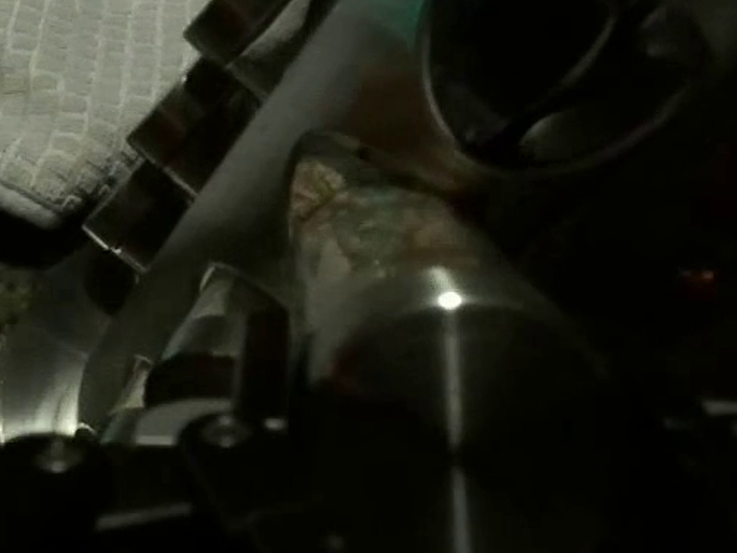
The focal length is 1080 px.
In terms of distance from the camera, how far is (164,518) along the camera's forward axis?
11.6 cm

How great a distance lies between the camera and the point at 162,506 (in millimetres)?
118

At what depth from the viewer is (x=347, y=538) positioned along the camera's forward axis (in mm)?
99

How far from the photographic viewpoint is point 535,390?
0.459ft

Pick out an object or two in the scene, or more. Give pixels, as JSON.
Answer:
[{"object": "jar", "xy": [381, 229]}, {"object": "round open slot ring", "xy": [557, 46]}]

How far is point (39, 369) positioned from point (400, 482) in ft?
0.943

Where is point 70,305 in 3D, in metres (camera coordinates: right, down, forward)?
(-0.118, 0.012, 0.417)

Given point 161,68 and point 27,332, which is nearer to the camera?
point 27,332

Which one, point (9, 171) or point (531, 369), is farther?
point (9, 171)

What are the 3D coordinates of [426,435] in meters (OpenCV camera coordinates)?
(0.007, 0.020, 0.139)

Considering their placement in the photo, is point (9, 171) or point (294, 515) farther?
point (9, 171)

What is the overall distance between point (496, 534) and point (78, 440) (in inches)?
2.13

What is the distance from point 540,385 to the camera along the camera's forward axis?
14.0 cm

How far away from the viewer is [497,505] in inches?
5.48

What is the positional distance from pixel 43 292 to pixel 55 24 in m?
0.136

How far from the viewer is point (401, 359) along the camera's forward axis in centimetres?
13.8

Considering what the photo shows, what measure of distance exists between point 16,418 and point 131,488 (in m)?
0.286

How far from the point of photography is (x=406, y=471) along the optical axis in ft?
0.455
